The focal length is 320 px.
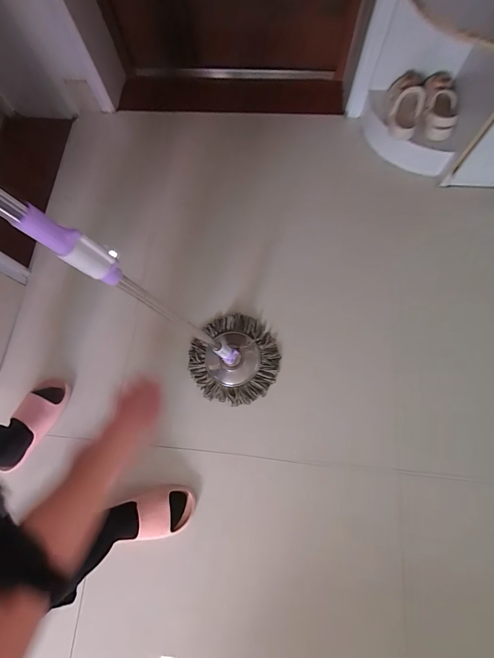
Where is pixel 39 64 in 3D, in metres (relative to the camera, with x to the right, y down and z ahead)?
(-0.730, -0.932, 1.112)

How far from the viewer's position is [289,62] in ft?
4.112

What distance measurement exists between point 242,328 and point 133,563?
0.912 meters

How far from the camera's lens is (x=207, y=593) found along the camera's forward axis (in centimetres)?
112.1

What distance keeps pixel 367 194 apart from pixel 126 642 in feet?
6.027

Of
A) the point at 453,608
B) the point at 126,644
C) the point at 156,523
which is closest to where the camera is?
the point at 156,523

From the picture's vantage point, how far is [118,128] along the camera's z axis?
1314 millimetres

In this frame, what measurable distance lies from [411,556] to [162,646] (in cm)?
92.5

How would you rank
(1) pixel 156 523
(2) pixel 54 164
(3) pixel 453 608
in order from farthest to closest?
(2) pixel 54 164 → (3) pixel 453 608 → (1) pixel 156 523

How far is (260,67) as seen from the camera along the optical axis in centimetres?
128.5

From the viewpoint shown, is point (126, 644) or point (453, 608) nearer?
point (126, 644)

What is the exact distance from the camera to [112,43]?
122.9cm

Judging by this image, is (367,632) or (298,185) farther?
(298,185)

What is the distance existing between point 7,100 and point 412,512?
2291 mm

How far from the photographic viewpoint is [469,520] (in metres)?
1.172

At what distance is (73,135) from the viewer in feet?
4.417

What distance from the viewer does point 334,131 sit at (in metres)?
1.235

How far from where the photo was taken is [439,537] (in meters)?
1.195

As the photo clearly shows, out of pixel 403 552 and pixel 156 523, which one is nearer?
pixel 156 523

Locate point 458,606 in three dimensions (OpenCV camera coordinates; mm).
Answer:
(736, 965, 1098)

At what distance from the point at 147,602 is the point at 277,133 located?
181.2 centimetres

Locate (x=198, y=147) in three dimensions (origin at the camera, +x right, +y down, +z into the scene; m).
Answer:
(-0.210, -0.781, 1.358)

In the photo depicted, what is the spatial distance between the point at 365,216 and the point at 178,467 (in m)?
1.328
